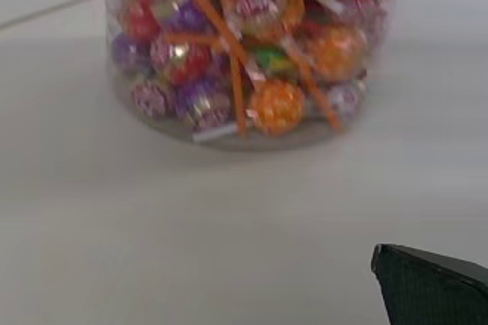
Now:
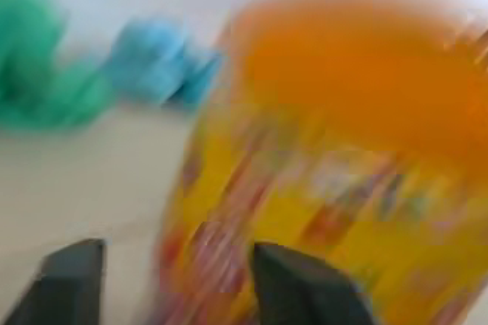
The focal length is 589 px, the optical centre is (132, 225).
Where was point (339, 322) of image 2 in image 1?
on the gripper
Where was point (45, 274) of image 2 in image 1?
on the gripper
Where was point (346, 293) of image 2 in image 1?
on the gripper
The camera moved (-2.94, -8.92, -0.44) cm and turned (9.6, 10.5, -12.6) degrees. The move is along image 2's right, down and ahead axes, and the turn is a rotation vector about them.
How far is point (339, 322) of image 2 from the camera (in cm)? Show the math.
Match in image 1: it moves with the camera, so can't triangulate
Estimated depth ≈ 7.2 cm
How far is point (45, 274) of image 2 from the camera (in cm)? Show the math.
Match in image 1: it moves with the camera, so can't triangulate
Estimated depth ≈ 8.4 cm
